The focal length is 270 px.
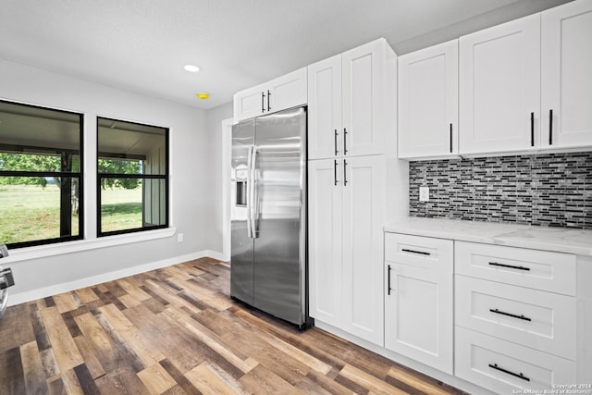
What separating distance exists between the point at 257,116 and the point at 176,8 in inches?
39.7

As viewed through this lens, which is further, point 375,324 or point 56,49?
point 56,49

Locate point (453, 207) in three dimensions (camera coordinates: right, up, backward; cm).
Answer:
(125, -8, -215)

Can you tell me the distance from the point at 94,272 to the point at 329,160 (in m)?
3.25

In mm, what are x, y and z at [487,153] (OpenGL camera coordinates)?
(1246, 290, -1771)

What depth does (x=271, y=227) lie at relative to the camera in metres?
2.42

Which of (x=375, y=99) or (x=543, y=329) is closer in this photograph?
(x=543, y=329)

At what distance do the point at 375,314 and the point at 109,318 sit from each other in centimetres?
235

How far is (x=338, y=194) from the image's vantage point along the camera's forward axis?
210 cm

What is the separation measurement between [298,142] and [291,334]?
1.57 meters

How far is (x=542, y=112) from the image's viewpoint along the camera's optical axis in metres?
1.57

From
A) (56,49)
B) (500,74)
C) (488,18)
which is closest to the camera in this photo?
(500,74)

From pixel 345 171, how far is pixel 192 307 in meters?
2.02

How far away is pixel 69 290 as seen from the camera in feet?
10.3

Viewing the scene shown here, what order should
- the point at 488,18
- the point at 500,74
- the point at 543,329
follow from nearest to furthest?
the point at 543,329 → the point at 500,74 → the point at 488,18

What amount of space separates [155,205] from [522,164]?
427 centimetres

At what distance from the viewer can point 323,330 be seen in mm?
2264

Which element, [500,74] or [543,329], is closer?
[543,329]

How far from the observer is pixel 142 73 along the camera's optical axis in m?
3.06

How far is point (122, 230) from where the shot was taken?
3.70 metres

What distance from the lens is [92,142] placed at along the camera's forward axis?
10.9 feet

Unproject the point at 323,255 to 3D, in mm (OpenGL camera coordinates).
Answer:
(221, -471, -2195)

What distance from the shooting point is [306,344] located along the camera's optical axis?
207cm
